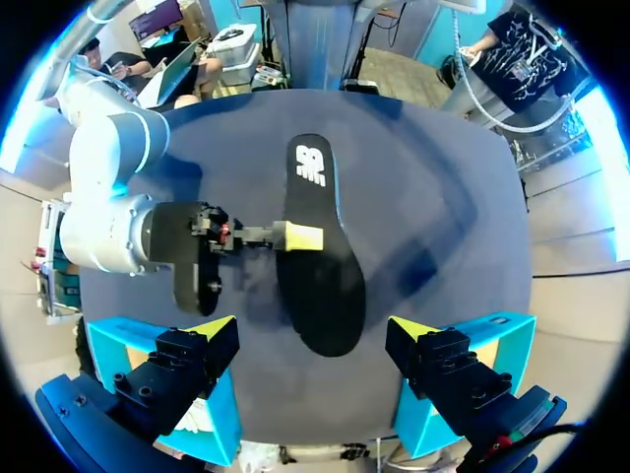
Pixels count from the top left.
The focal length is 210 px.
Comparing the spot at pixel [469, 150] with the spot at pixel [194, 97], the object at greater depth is the spot at pixel [194, 97].
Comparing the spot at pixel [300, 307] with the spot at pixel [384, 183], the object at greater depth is the spot at pixel [384, 183].
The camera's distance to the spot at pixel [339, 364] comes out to 39.1 cm.
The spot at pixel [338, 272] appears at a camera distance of 20.7 cm.
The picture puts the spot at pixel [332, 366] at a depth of 39.0 cm.
